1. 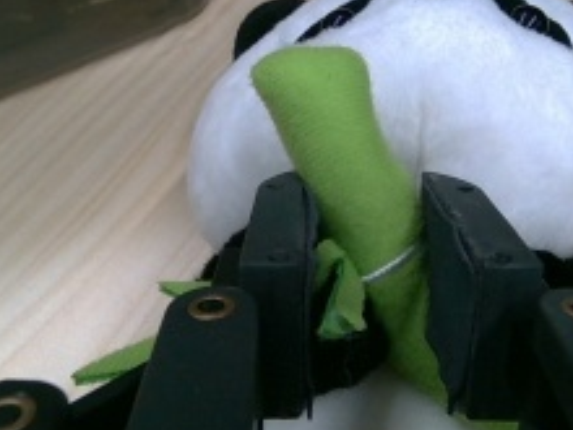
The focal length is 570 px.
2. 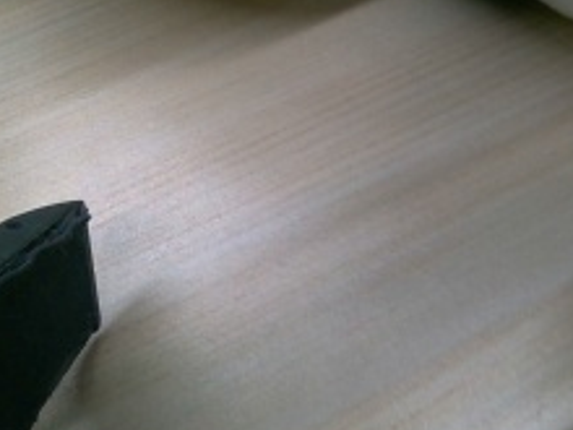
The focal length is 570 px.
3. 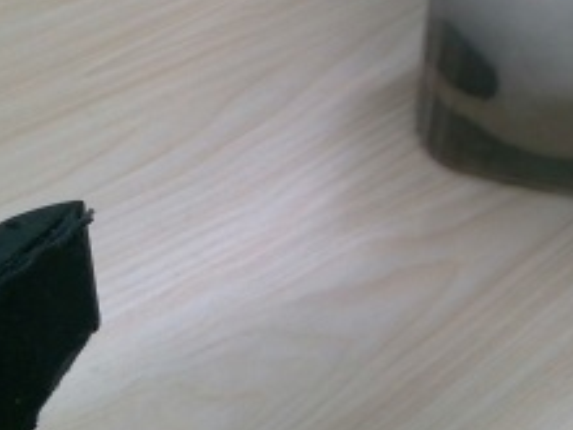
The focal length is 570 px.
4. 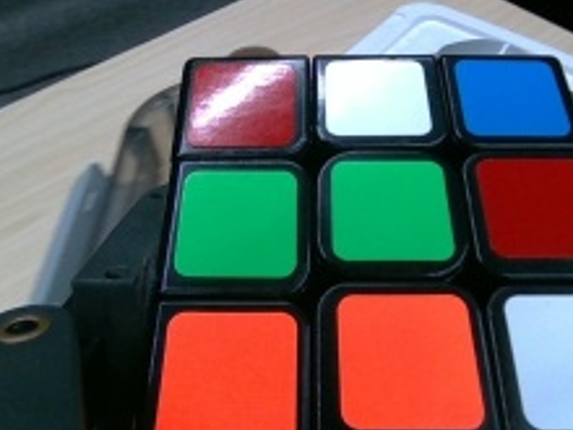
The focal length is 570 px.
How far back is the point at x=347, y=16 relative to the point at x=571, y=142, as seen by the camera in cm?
43.1 cm.
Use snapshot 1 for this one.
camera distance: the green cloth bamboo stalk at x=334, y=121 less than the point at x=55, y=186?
Yes.
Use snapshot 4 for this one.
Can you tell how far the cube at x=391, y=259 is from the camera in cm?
7.2 cm.
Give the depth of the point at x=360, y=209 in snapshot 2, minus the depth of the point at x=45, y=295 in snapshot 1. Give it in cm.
-10.8 cm.
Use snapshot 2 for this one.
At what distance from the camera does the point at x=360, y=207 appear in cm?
10.9 cm.
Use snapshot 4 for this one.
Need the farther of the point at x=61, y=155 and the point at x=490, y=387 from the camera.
The point at x=61, y=155.
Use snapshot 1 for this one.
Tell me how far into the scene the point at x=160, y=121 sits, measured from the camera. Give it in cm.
24.6 cm.
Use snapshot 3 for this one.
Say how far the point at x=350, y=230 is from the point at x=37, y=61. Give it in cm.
19.4 cm.
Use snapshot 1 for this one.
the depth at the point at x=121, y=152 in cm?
24.0 cm.
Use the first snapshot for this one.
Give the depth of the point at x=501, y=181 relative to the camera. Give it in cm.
10.3 cm.
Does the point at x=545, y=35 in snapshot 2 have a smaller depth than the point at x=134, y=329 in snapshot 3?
Yes.
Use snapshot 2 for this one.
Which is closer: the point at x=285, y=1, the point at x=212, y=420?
The point at x=212, y=420.
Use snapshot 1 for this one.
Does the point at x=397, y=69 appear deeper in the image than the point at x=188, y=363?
Yes.
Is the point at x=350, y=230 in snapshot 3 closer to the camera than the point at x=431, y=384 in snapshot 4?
No.
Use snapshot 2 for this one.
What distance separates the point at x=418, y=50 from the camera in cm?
12.2 cm.
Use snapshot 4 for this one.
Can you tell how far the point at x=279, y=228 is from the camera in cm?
7.5 cm.
